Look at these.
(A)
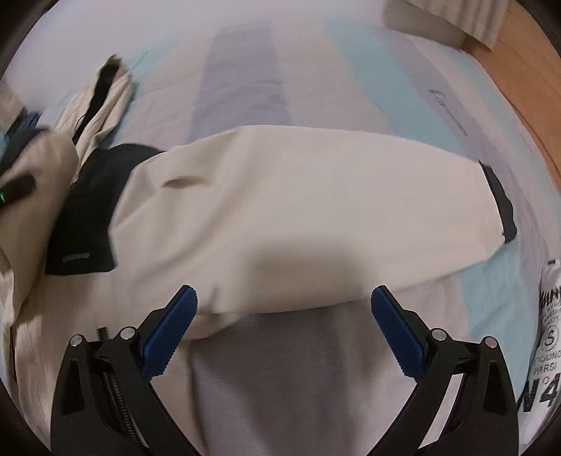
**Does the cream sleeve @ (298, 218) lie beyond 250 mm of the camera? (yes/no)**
no

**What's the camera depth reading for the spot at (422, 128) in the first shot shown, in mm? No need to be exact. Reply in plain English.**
255 mm or so.

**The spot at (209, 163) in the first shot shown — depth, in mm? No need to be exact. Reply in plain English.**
177 mm from the camera.

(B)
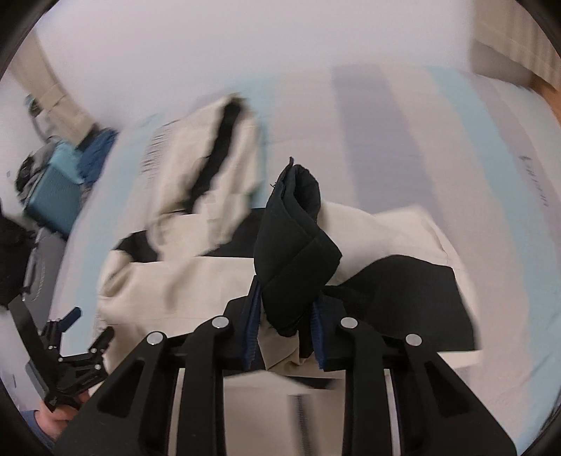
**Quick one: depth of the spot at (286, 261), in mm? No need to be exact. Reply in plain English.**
Roughly 94 mm.

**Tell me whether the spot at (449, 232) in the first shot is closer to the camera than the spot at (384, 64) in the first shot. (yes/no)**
yes

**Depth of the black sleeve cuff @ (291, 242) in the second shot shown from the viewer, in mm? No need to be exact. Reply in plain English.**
Depth: 92 mm.

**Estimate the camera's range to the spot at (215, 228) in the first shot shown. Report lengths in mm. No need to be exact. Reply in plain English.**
That's 160 mm.

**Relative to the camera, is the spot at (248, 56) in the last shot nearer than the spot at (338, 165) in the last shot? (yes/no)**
no

